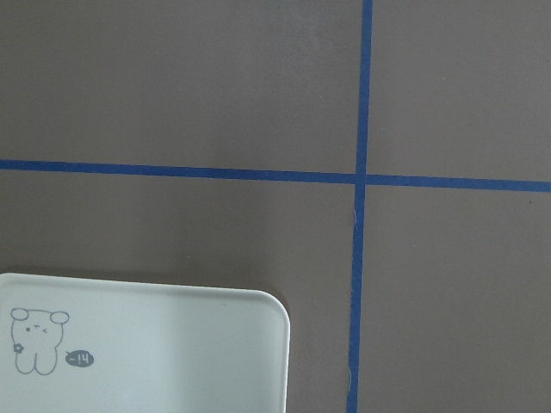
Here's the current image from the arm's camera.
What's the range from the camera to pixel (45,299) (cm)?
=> 39.4 centimeters
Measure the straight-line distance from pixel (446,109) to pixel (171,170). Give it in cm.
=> 27.9 centimeters
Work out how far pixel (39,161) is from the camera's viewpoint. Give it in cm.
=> 40.6 centimeters
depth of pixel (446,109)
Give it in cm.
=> 39.1 centimeters
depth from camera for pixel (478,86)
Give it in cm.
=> 39.1 centimeters
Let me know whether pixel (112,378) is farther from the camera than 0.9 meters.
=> No
